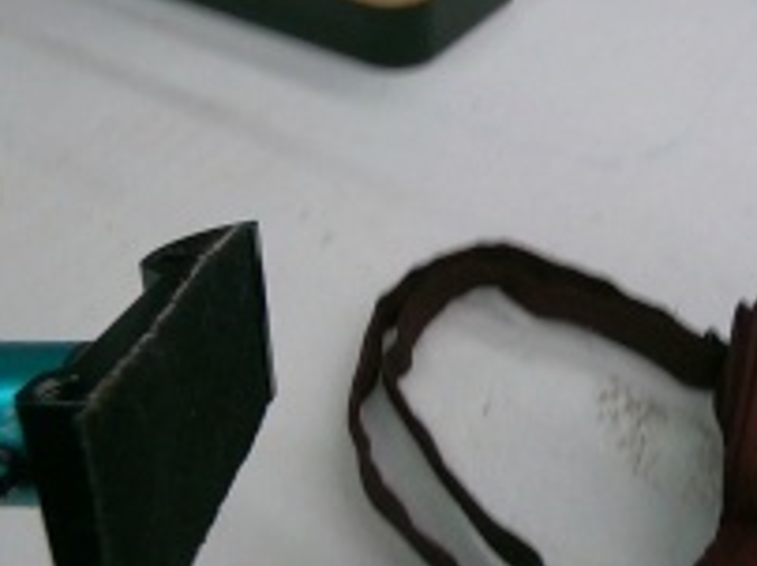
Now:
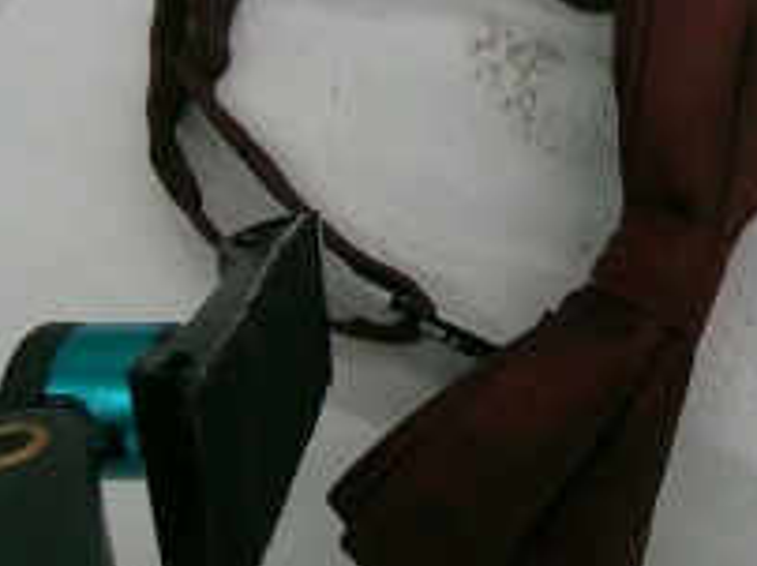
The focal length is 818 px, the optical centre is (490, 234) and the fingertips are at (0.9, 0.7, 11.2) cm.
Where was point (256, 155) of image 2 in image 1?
[421, 429]
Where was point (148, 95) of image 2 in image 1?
[353, 372]
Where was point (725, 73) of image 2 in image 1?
out of view
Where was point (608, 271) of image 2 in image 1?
out of view
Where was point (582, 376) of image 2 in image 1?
out of view
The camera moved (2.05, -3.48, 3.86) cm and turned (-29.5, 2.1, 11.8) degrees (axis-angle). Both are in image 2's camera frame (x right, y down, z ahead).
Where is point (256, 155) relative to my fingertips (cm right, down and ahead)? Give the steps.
Same point in image 1: (421, 429)
Lens distortion: small
Without the rotation = (421, 429) rotated by (29.5, -2.1, -11.8) degrees = (387, 15)
Parallax in y = 15 − 155 = -140 px
Pixels from centre = 15 − 234 = -219 px
Depth = (focal length × move down − pixels from centre × move ahead) / parallax = (818 × (-3.48) − (-219) × 3.86) / (-140) = (-2846.64 − (-845.34)) / (-140) = -2001.3 / (-140) = 14.3 cm
Right of the camera = (x − centre x) × depth / focal length = (256 − 490) × 14.3 / 818 = -4.1 cm
Down from the camera = (y − centre y) × depth / focal length = (155 − 234) × 14.3 / 818 = -1.4 cm
From the fingertips = (right, down, depth) − fingertips = (-4.1, -1.4, 14.3) − (0.9, 0.7, 11.2) = (-5.0, -2.1, 3.1) cm
Between the fingers? no
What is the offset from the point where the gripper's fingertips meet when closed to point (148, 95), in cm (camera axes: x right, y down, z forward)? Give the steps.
Same point in image 1: (353, 372)
Lens distortion: small
Without the rotation = (353, 372) rotated by (29.5, -2.1, -11.8) degrees = (303, -29)
Parallax in x = 303 − 148 = 155 px
Pixels from centre = 303 − 490 = -187 px
Depth = (focal length × move right − pixels from centre × move ahead) / parallax = (818 × 2.05 − (-187) × 3.86) / 155 = (1676.9 − (-721.82)) / 155 = 2398.72 / 155 = 15.5 cm
Right of the camera = (x − centre x) × depth / focal length = (148 − 490) × 15.5 / 818 = -6.5 cm
Down from the camera = (y − centre y) × depth / focal length = (95 − 234) × 15.5 / 818 = -2.6 cm
From the fingertips = (right, down, depth) − fingertips = (-6.5, -2.6, 15.5) − (0.9, 0.7, 11.2) = (-7.4, -3.3, 4.3) cm
Between the fingers? no
